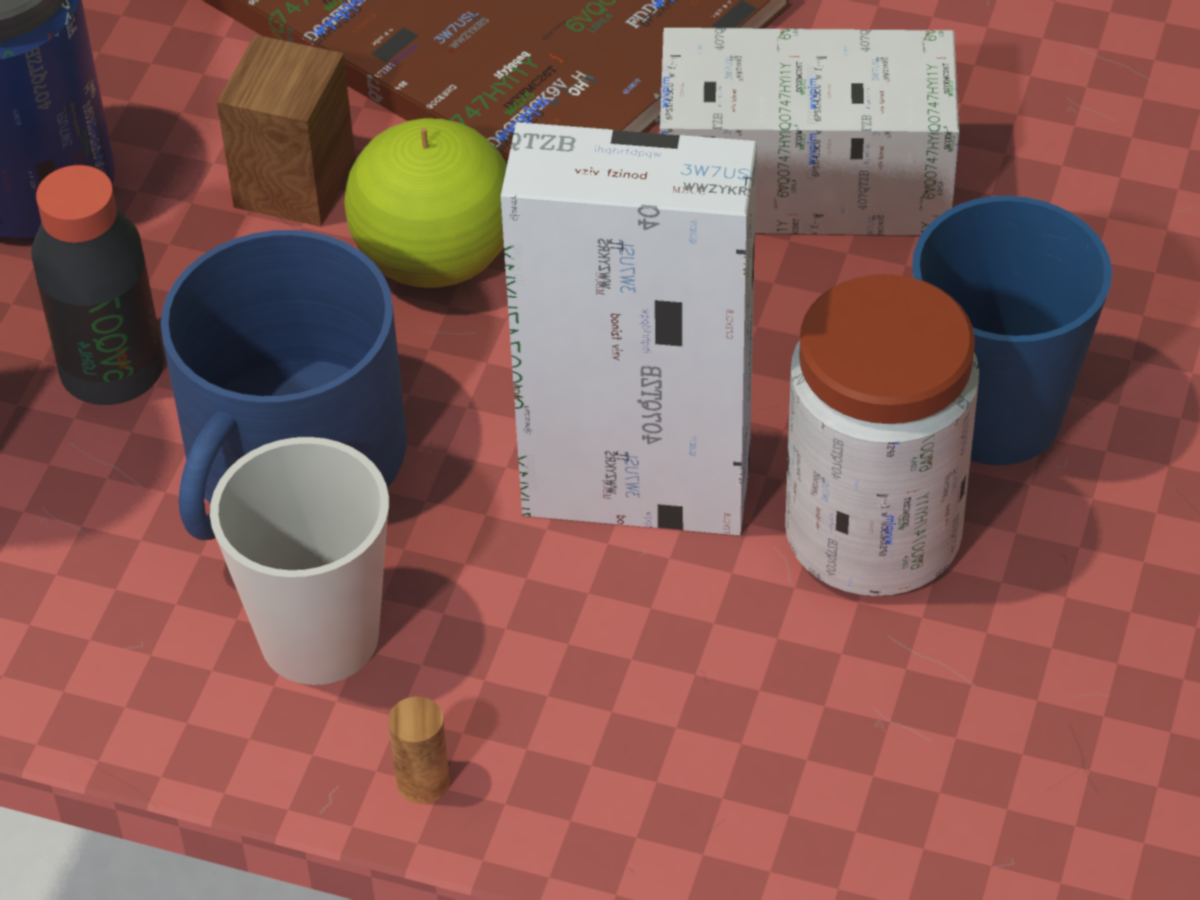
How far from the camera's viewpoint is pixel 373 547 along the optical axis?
46.18 inches

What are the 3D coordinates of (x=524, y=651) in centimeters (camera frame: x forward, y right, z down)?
(123.7, -3.0, 7.9)

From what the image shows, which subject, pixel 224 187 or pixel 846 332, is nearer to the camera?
pixel 846 332

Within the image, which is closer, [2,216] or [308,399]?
[308,399]

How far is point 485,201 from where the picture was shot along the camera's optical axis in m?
1.320

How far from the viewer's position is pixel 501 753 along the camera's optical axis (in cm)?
120.7

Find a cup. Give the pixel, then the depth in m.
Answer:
[1019,293], 1.293 m

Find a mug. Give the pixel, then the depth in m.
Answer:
(280,345), 1.323 m

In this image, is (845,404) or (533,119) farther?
(533,119)

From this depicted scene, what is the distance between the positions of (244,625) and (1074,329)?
0.344m

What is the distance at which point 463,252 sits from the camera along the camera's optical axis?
4.340 feet

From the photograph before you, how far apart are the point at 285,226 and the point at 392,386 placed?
156mm

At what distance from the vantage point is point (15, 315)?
4.450ft

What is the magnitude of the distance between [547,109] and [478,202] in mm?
105

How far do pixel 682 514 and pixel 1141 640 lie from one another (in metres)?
0.187

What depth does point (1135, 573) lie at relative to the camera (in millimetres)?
1255

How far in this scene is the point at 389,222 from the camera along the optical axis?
1.316m

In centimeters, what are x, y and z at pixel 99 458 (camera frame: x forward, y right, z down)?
(130.5, -20.6, 0.4)

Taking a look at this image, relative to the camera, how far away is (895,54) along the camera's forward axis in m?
1.353
